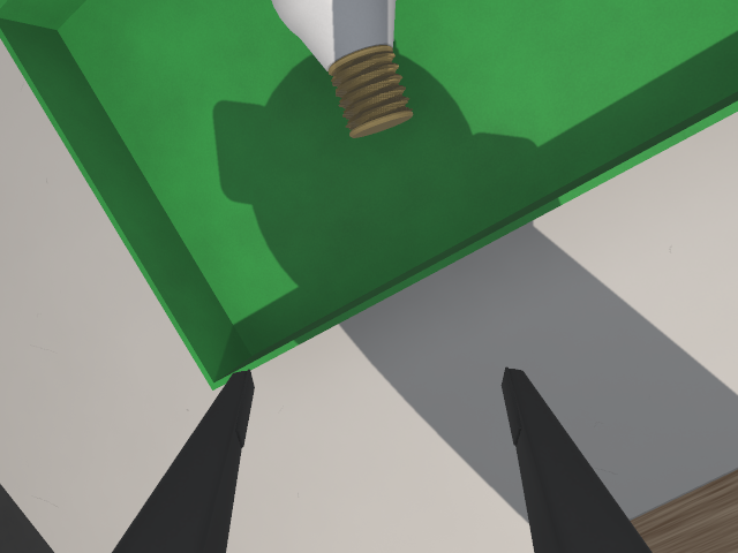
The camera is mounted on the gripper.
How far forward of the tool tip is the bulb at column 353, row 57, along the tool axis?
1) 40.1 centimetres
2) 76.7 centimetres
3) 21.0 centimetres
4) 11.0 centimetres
4
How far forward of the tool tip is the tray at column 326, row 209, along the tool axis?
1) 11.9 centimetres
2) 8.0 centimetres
1
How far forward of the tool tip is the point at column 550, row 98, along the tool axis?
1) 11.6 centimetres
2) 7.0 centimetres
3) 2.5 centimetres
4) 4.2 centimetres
1
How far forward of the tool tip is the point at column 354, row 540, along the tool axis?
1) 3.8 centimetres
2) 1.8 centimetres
1
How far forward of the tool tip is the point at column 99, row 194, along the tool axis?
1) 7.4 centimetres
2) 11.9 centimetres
2
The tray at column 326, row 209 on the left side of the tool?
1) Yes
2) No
1
